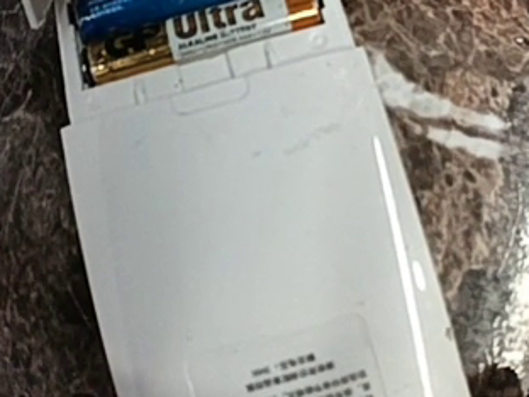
Looking at a transparency of this image from the side where it reads correctly, is the gold battery near 119,56 to the right or left?
left

Suppose the picture is rotated 270 degrees clockwise. Is the gold battery near 119,56 then in the bottom or top half?
bottom

